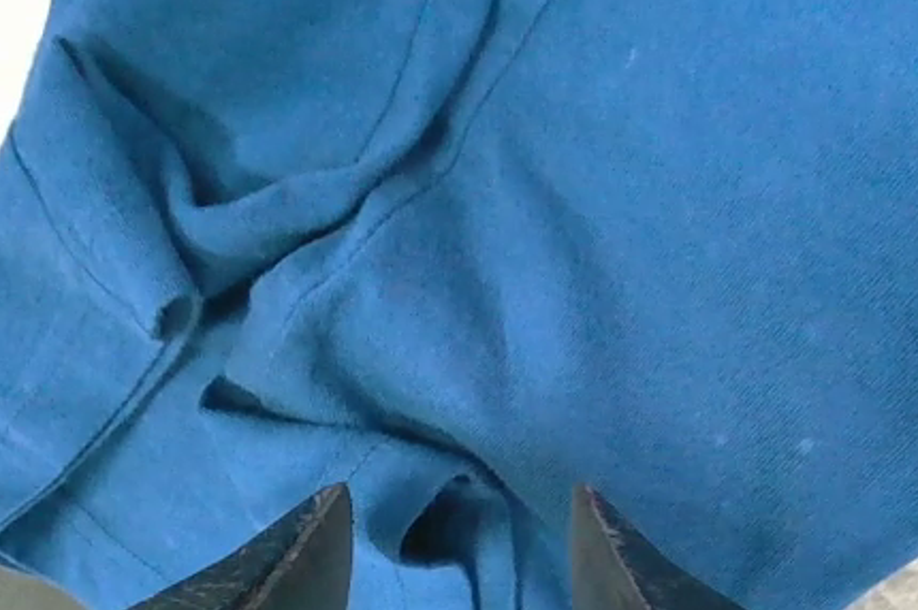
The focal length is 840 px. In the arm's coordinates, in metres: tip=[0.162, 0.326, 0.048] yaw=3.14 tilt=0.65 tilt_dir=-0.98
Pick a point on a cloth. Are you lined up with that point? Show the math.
Cloth: pixel (729, 216)
Spot straight below the gripper: (491, 475)
Error right in the picture ≈ 0.038 m
Error up in the picture ≈ 0.049 m
Picture right, in the arm's axes = (cos(yaw), sin(yaw)) = (cos(3.14), sin(3.14)) = (-1.000, 0.002)
Picture up, in the arm's axes = (-sin(yaw), cos(yaw)) = (-0.002, -1.000)
Move = error right × picture right + error up × picture up = 0.038 × (-1.000, 0.002) + 0.049 × (-0.002, -1.000) = (-0.038, -0.049) m
Goal = tip + move = (0.162, 0.326) + (-0.038, -0.049) = (0.124, 0.277) m
Distance to move = √((-0.038)² + (-0.049)²) = 0.062 m
Lined up (within 0.02 m)? 0.062 ≥ 0.02, so no
